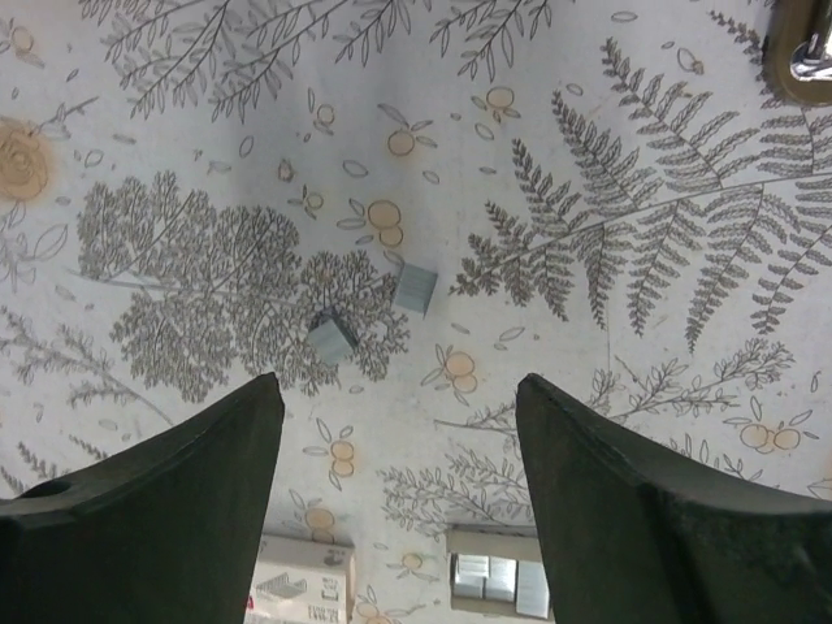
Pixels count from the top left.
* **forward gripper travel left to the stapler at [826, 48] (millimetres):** 66
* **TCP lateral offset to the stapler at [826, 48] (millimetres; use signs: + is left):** -112
